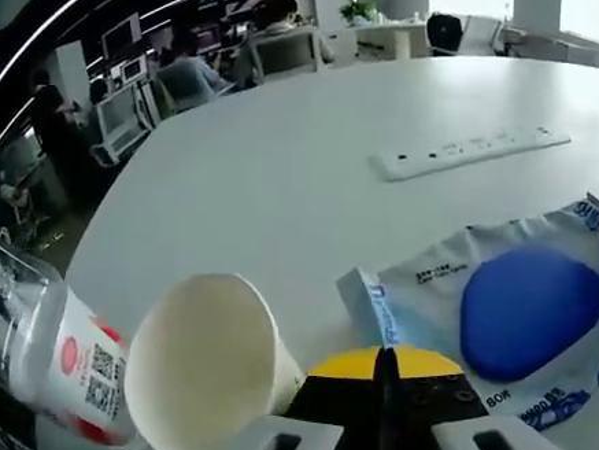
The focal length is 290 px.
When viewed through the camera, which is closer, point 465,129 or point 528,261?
point 528,261

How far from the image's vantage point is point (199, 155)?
44.2 centimetres

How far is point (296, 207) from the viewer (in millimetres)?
272

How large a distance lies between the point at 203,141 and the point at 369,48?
473.7 centimetres

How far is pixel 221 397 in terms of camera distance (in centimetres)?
8.1

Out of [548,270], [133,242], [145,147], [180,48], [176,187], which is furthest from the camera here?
[180,48]

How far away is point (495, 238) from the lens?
6.13 inches

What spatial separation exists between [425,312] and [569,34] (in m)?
2.872

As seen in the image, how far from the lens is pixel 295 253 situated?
22.8 centimetres

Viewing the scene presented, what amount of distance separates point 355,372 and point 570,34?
114.78 inches

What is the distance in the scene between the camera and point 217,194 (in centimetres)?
33.1

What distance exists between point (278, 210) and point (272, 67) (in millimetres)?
1797

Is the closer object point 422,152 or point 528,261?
point 528,261

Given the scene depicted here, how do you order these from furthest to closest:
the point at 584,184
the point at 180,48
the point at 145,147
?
the point at 180,48, the point at 145,147, the point at 584,184

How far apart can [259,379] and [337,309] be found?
4.19 inches

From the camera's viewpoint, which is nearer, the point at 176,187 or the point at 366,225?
the point at 366,225

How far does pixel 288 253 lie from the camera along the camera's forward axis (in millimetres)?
230

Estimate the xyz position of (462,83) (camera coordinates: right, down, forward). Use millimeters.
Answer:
(322, -304, 484)

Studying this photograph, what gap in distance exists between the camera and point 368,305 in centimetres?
13.6

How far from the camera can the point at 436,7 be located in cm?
292.7

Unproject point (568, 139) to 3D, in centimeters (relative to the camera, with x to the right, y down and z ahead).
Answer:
(36.0, -12.5, 25.8)

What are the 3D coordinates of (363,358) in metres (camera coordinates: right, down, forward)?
(0.021, 0.049, 0.096)

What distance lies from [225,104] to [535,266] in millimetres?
709
